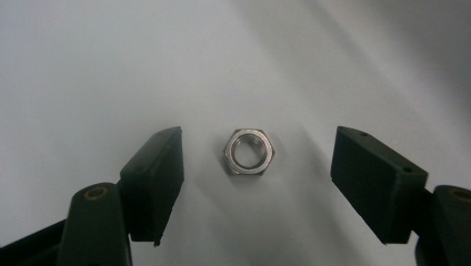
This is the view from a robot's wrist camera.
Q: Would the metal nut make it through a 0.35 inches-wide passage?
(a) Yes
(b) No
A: (b)
